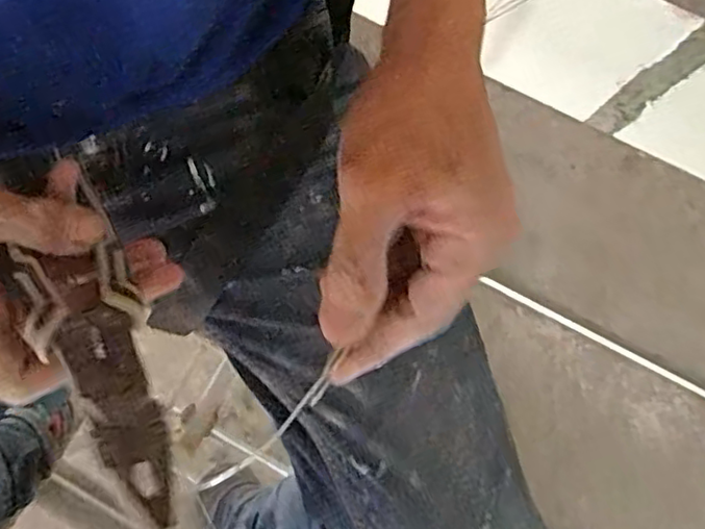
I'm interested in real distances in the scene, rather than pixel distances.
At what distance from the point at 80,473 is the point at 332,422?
62.7 cm

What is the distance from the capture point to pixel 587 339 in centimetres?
54.9

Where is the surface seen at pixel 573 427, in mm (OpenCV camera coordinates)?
(163, 120, 540)

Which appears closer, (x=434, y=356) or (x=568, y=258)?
(x=434, y=356)

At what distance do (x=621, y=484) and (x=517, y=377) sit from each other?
0.334 feet

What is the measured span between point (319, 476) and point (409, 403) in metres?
0.097

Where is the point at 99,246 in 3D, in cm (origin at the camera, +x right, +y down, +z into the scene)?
(-11.6, -0.8, 29.5)

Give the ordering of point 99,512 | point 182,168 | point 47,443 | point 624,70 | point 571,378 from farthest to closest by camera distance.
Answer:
1. point 624,70
2. point 99,512
3. point 47,443
4. point 571,378
5. point 182,168

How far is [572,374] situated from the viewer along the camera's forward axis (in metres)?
0.547

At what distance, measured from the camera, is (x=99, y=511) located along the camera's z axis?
2.909 feet

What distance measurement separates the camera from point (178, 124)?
1.255 ft

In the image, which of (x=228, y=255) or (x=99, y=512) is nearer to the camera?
(x=228, y=255)

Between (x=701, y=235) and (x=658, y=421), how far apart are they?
0.150 m

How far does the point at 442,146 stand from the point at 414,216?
3.1cm

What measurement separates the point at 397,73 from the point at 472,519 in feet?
0.879

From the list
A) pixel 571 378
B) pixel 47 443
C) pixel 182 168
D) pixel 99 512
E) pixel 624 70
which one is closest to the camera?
pixel 182 168

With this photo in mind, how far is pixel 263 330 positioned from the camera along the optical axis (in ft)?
1.361

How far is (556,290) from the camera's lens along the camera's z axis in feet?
1.824

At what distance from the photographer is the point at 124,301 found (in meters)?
0.278

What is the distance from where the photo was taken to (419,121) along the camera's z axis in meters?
0.246

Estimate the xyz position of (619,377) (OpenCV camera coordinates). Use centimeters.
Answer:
(20.1, 8.3, 54.7)

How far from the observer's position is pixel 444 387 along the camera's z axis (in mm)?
412

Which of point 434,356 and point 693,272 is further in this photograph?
point 693,272
